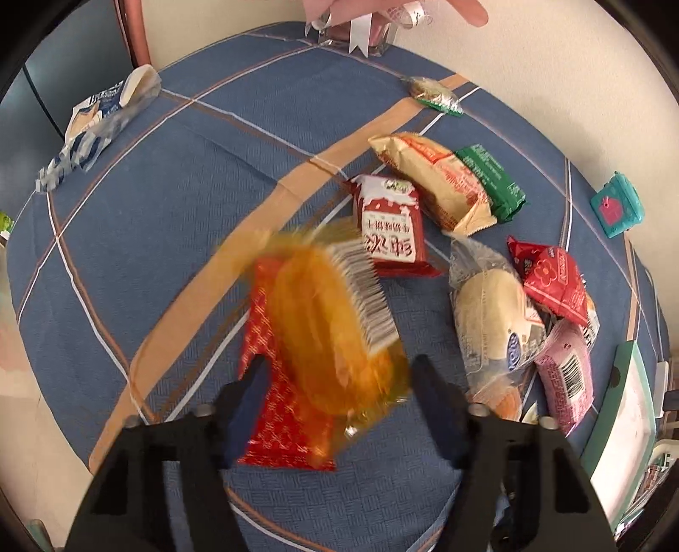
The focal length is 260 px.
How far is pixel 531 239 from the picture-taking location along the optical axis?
194 mm

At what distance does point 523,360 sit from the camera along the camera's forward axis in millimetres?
108

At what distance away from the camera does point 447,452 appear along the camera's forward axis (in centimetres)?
6.8

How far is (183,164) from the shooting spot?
175mm

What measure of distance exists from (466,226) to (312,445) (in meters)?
0.16

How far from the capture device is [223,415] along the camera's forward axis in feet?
0.23

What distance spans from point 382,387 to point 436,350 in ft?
0.24

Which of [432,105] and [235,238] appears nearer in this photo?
[235,238]

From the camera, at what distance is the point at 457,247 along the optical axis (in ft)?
0.47

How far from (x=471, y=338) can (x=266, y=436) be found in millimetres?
120

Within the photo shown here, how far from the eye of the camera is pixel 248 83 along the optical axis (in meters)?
0.22

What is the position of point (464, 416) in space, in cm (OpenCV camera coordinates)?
(4.0, 4.0, 6.9)

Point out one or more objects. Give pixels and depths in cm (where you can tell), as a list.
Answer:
- blue checked cloth (212, 170): 17.5 cm
- blurred orange packet (335, 323)
- red packet (280, 382): 12.7 cm
- blue-white bag (93, 123)

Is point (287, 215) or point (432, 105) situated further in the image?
point (432, 105)

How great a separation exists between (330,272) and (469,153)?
18.0 centimetres

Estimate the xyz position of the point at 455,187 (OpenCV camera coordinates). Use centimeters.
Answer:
(7.6, -6.8, 14.8)

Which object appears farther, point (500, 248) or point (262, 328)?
point (500, 248)

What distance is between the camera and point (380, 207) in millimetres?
152
